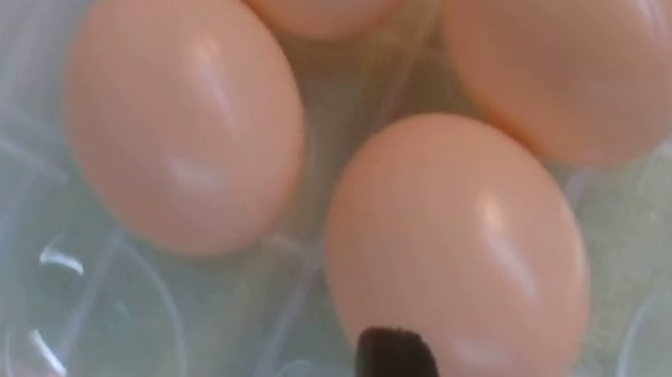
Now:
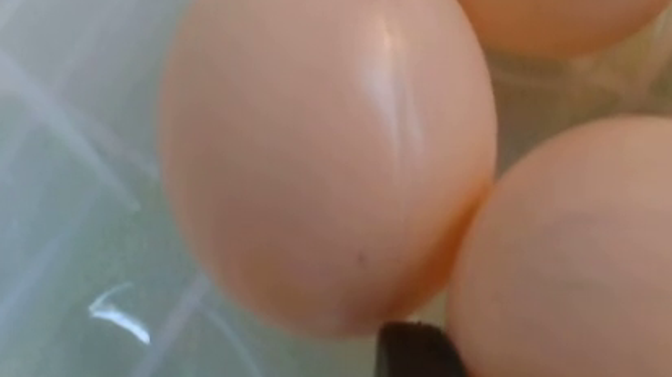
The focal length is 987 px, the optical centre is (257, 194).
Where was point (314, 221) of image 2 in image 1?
[159, 190]
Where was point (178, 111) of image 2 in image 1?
[66, 121]
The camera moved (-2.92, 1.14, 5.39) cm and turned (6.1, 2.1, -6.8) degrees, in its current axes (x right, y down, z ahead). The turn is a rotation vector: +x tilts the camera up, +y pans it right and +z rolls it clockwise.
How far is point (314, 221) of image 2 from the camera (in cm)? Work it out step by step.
Same point in image 1: (159, 190)
Lens distortion: small
Corrected for the turn = (159, 190) rotated by (-6.1, -2.1, 6.8) degrees = (117, 282)
Shift in x = 117 - 314 = -197 px
Pixels from centre = 117 - 257 = -140 px
Depth = (focal length · move right - pixels from centre · move ahead) / shift = (987 · (-2.92) - (-140) · 5.39) / (-197) = (-2882.04 - (-754.6)) / (-197) = -2127.44 / (-197) = 10.8 cm
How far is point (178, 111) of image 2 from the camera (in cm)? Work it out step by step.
Same point in image 1: (66, 121)
Lens distortion: small
Corrected for the turn = (66, 121) rotated by (-6.1, -2.1, 6.8) degrees = (33, 201)
Shift in x = 33 - 178 = -145 px
Pixels from centre = 33 - 257 = -224 px
Depth = (focal length · move right - pixels from centre · move ahead) / shift = (987 · (-2.92) - (-224) · 5.39) / (-145) = (-2882.04 - (-1207.36)) / (-145) = -1674.68 / (-145) = 11.5 cm
